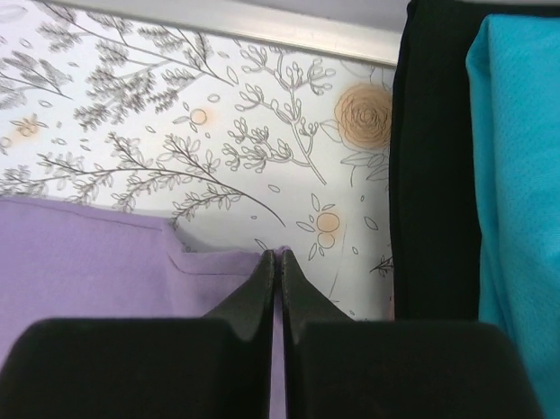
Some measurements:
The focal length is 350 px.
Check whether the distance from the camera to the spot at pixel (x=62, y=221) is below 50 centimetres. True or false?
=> true
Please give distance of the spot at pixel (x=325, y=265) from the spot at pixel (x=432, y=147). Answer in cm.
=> 8.6
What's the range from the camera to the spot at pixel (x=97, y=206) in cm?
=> 19.5
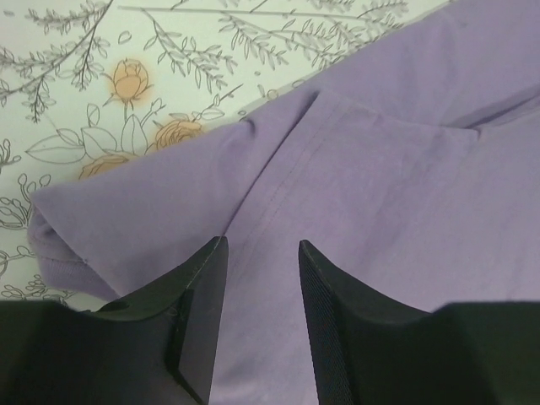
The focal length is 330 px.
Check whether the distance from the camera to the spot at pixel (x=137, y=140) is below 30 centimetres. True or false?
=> true
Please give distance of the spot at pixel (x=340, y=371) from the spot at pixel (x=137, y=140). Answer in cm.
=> 14.6
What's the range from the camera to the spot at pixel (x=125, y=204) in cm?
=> 15.5
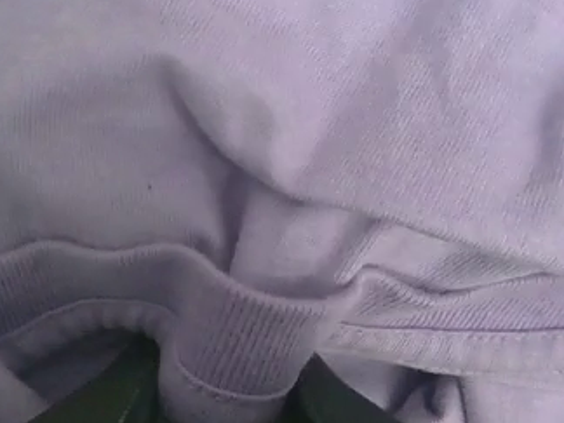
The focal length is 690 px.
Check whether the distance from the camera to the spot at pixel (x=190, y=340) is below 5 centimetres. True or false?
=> false
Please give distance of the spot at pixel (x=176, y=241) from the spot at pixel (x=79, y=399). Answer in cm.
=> 3.1
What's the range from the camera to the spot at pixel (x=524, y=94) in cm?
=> 11.9
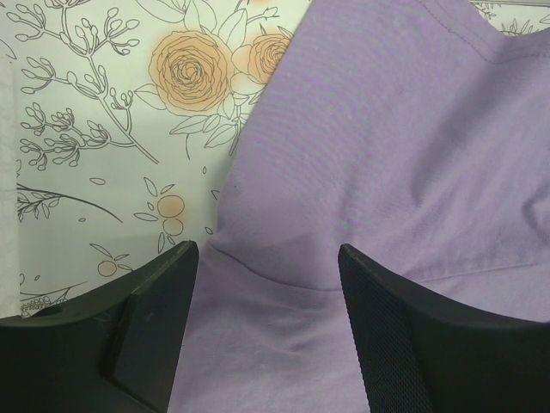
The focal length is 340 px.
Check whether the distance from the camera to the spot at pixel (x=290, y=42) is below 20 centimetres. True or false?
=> true
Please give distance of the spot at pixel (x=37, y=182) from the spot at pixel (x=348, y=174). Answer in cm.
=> 15.0
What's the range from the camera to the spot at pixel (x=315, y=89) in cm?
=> 17.0
